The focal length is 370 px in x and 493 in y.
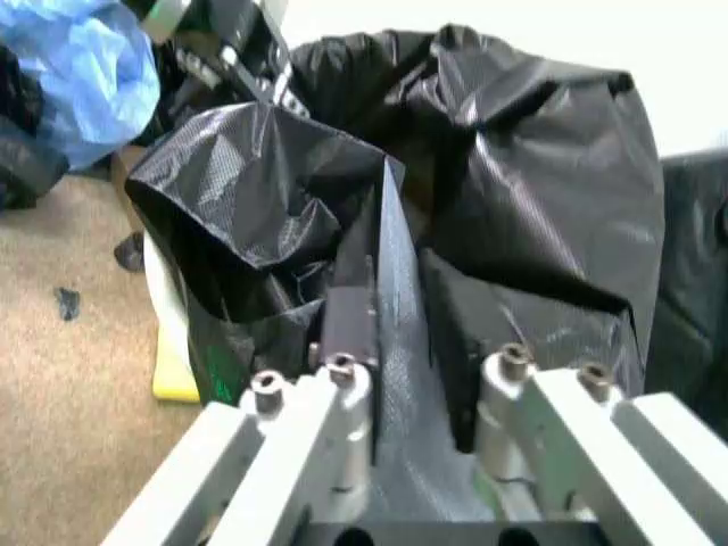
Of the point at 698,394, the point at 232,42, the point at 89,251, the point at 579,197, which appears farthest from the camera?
the point at 89,251

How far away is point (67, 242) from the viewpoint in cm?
58.0

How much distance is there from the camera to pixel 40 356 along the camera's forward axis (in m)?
0.46

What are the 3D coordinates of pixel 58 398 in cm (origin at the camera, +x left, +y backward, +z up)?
(36.4, -44.2, -11.1)

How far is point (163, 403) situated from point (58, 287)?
0.660ft

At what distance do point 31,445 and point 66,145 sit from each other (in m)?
0.40

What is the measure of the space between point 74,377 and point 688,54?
2.408 ft

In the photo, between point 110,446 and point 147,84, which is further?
point 147,84

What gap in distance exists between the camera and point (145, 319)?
574 mm

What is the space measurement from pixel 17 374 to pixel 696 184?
2.401ft

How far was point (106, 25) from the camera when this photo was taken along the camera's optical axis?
1.976 ft

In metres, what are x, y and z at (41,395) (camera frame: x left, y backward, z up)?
(0.378, -0.435, -0.106)

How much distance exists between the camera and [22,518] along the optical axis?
1.192ft

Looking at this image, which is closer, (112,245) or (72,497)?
(72,497)

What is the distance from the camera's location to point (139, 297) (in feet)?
1.94

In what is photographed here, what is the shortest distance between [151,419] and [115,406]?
0.04 meters

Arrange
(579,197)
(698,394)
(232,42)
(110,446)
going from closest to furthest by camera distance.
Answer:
(579,197), (232,42), (698,394), (110,446)

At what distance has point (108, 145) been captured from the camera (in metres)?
0.62

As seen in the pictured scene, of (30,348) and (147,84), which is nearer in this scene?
(30,348)

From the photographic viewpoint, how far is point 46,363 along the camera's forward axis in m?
0.46

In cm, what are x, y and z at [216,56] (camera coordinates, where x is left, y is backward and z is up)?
(8.6, -22.1, 9.9)

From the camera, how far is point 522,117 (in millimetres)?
154

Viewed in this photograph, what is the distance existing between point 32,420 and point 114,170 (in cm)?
40.9
